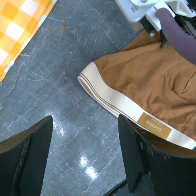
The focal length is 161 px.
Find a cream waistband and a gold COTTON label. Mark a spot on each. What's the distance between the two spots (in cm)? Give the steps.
Cream waistband: at (117, 102), depth ≈ 28.4 cm
Gold COTTON label: at (154, 126), depth ≈ 28.8 cm
Offset across the image ≈ 8.0 cm
Depth offset = 28.8 - 28.4 = 0.4 cm
Total distance = sqrt(offset across the image^2 + depth offset^2) = sqrt(8.0^2 + 0.4^2) = 8.0 cm
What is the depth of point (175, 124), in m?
0.28
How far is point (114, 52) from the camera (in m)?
0.30
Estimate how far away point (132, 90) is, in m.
0.29
